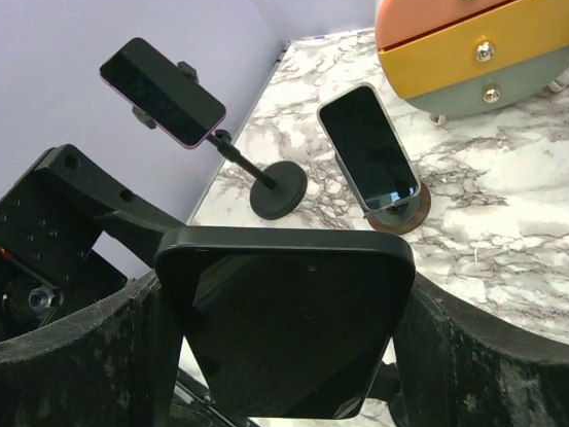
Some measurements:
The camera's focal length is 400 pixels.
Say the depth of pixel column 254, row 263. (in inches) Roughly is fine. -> Approximately 4 inches
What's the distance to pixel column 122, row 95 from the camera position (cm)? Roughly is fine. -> Approximately 47 centimetres
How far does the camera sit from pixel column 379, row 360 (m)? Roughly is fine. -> Approximately 0.14 metres
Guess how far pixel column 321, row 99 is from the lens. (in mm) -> Approximately 772 millimetres
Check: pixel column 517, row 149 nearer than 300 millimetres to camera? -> No
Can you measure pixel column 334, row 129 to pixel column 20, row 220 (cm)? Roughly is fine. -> Approximately 36 centimetres
